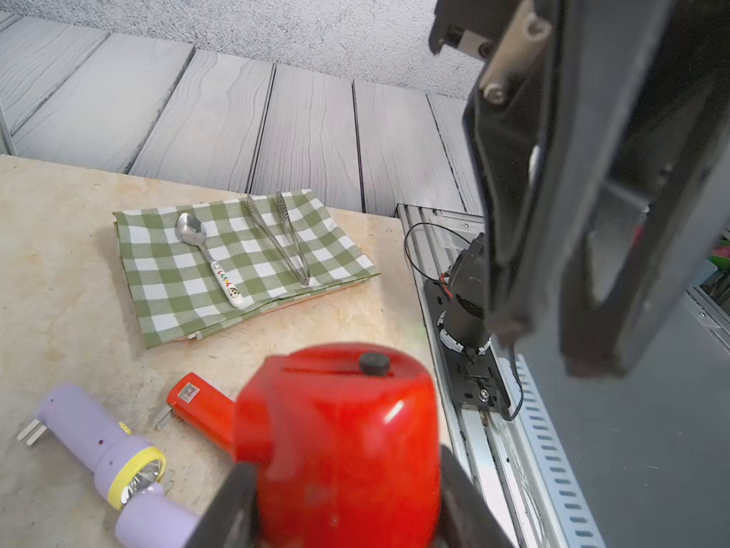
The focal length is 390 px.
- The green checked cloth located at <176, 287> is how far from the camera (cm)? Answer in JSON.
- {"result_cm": 47.2}
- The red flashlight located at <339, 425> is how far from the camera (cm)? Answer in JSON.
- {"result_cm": 6.4}
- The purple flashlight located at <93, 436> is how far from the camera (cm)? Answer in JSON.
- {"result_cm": 31.4}
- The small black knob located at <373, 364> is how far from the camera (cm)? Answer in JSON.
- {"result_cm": 7.7}
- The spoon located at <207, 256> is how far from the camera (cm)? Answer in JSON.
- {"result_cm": 51.8}
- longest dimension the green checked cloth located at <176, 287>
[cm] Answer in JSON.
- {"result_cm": 31.1}
